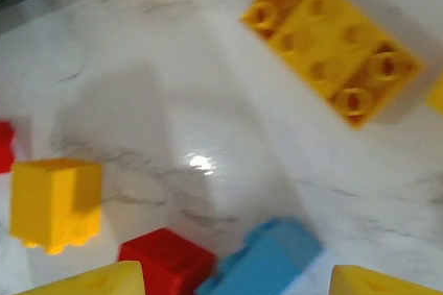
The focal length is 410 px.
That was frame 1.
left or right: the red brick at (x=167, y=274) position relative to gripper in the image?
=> left
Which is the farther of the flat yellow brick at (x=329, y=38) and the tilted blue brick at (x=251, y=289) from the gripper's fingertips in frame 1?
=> flat yellow brick
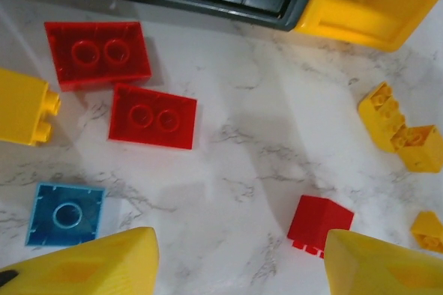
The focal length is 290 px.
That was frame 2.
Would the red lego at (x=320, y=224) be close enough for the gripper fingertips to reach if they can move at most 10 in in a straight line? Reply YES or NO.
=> YES
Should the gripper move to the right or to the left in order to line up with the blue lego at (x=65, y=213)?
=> left
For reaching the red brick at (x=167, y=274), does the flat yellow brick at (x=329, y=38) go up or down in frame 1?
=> down
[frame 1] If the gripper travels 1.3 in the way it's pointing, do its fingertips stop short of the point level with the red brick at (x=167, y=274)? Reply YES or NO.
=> YES
